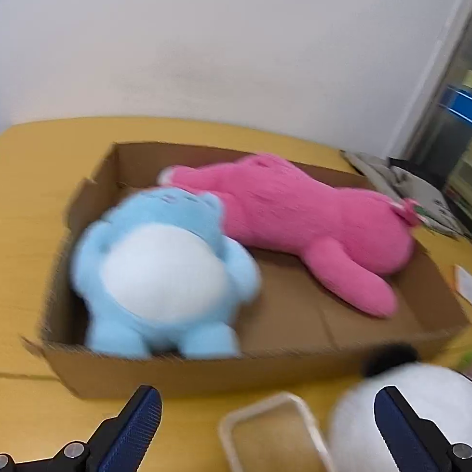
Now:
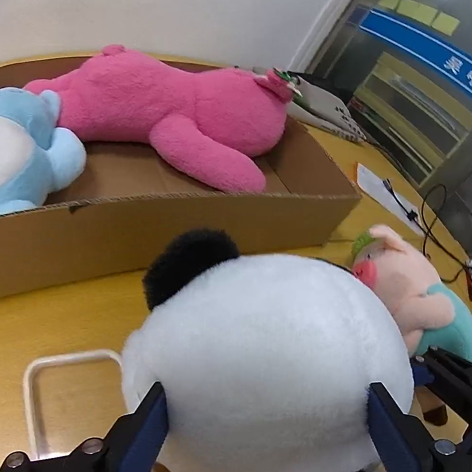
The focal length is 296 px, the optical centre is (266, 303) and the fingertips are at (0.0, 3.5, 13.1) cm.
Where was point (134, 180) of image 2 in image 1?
[293, 297]
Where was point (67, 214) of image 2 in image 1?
[291, 359]
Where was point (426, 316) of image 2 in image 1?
out of view
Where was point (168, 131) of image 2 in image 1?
[324, 255]
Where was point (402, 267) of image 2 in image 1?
out of view
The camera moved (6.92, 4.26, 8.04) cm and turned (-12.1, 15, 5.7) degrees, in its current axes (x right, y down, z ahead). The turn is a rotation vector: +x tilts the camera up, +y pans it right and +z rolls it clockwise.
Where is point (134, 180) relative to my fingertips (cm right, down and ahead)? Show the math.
In image 1: (293, 297)
Lens distortion: too large to triangulate
Estimated depth ≈ 26.7 cm
Right of the camera ≈ -13.8 cm
Down from the camera ≈ -12.8 cm
Offset = (right, down, depth) - fingertips = (-13.8, -12.8, 26.7) - (0.0, 3.5, 13.1) = (-13.8, -16.3, 13.6) cm
Is that point where the fingertips would close? no
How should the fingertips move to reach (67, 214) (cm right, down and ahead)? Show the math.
In image 1: (291, 359)
Lens distortion: too large to triangulate
Estimated depth ≈ 14.0 cm
Right of the camera ≈ -11.8 cm
Down from the camera ≈ -5.2 cm
Offset = (right, down, depth) - fingertips = (-11.8, -5.2, 14.0) - (0.0, 3.5, 13.1) = (-11.8, -8.7, 0.9) cm
Is that point where the fingertips would close? no
